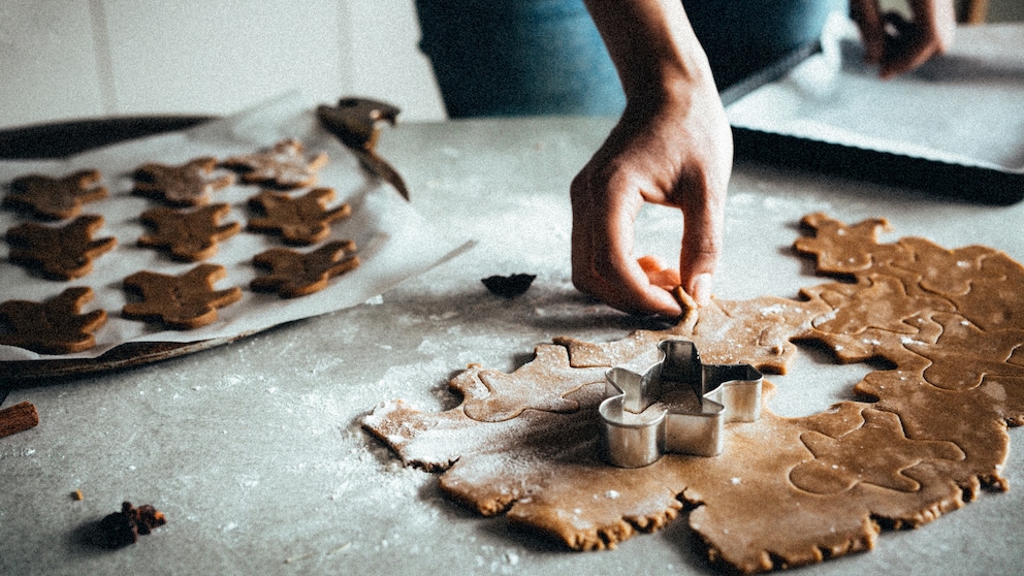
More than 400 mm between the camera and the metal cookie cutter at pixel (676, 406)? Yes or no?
Yes.
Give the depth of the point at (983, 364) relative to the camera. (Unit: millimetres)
584
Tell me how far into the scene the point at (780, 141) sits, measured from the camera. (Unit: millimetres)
833
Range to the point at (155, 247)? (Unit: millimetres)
764
